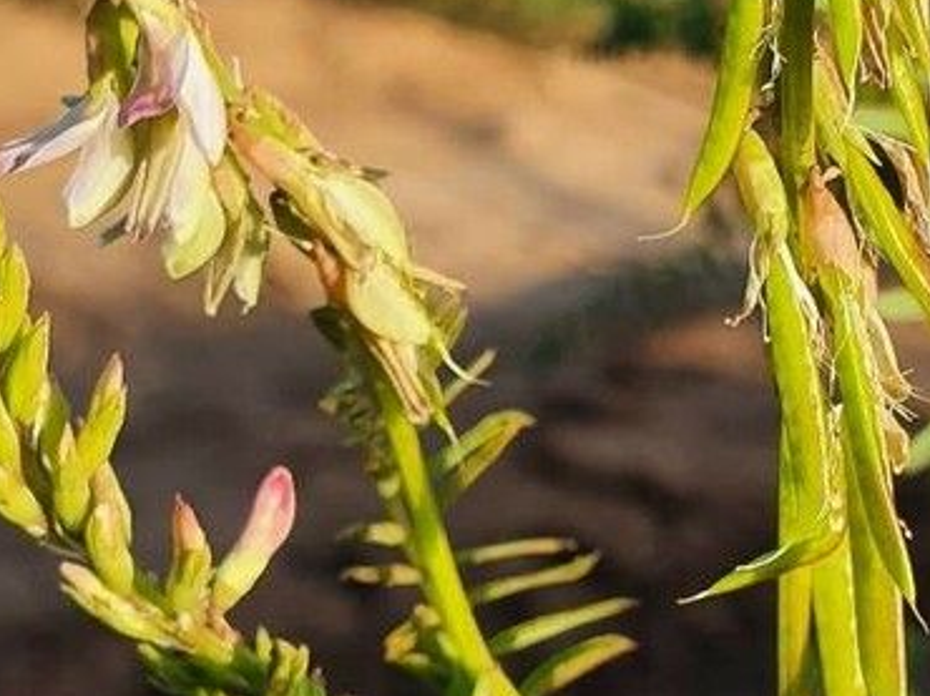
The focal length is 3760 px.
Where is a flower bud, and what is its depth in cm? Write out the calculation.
Position in the image: (257, 538)
Opposite edges: (219, 611), (290, 473)
Apparent span = sqrt((290 - 219)**2 + (611 - 473)**2) = 155 px
Physical span ~ 1.1 cm
Distance = focal length * physical span / apparent span = 3760 * 1.1 / 155 = 26.7 cm
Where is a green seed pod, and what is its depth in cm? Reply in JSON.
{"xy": [730, 91], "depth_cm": 21.5}
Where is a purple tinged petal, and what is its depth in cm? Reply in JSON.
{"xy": [202, 101], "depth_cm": 23.5}
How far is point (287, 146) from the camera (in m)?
0.24
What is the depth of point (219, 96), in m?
0.24
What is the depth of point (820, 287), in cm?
22.6
